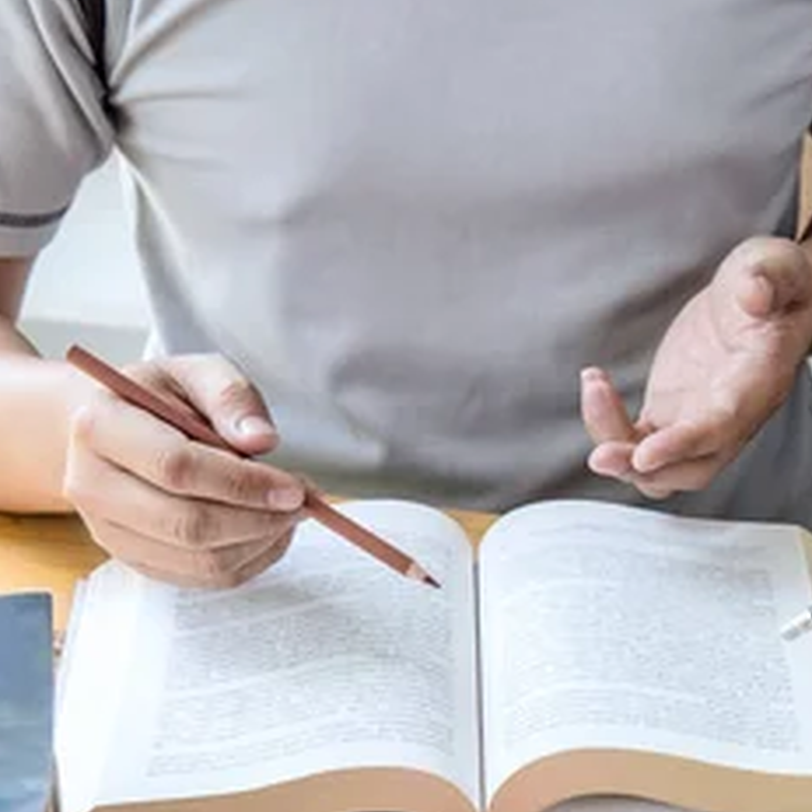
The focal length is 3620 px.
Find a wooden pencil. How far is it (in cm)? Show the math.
Location: (222, 442)
Endpoints: (68, 351), (442, 586)
Apparent span = sqrt((442 - 68)^2 + (586 - 351)^2) = 442 px
True span ≈ 16.8 cm
Distance from the camera = focal length * true span / apparent span = 3620 * 16.8 / 442 = 137.6 cm
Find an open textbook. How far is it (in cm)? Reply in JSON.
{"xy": [484, 691], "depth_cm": 136.4}
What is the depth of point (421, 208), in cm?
157.3
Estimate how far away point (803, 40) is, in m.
1.613
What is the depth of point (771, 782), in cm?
132.5
